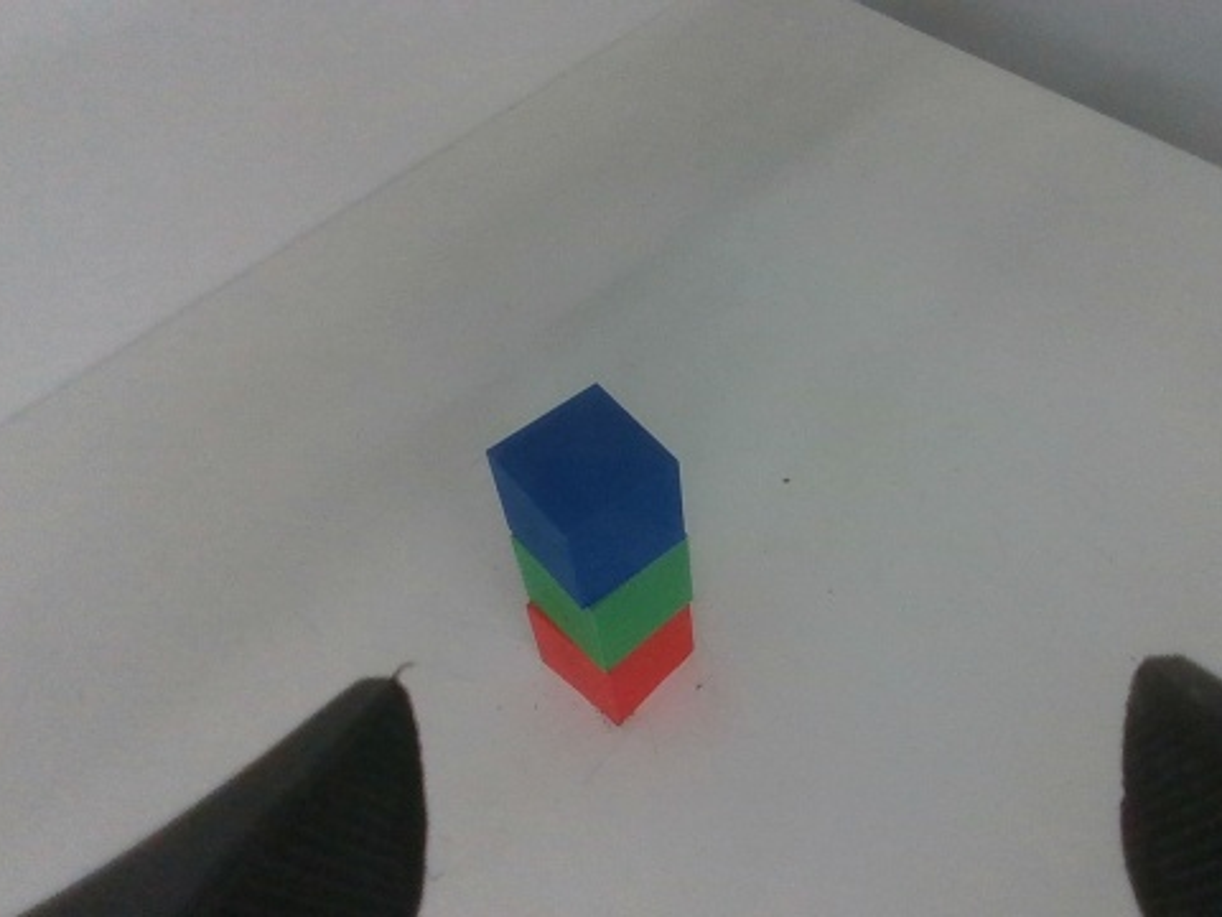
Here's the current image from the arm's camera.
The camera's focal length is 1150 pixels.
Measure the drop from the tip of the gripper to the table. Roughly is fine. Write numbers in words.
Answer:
thirty-seven centimetres
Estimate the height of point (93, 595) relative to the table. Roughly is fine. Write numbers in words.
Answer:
zero centimetres
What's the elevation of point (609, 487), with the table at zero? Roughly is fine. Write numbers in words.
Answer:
fourteen centimetres
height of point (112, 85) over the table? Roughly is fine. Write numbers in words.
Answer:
fourteen centimetres
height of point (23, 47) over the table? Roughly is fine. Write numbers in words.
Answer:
eighteen centimetres
